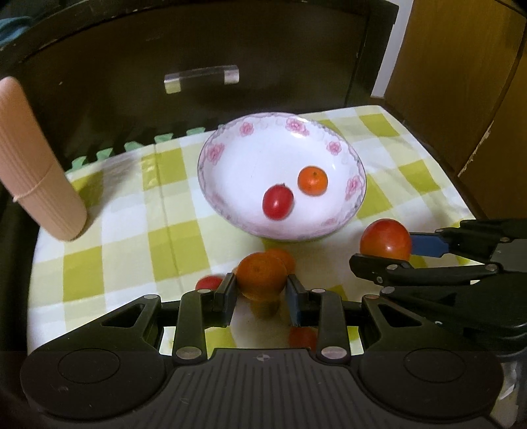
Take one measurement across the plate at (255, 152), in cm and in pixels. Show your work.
Real span ≈ 17.5 cm
Opposite edges: (200, 152), (362, 202)
Apparent span = sqrt((362 - 200)^2 + (202 - 152)^2) = 170 px
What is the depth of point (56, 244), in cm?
21.0
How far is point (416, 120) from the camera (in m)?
0.69
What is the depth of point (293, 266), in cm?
21.0
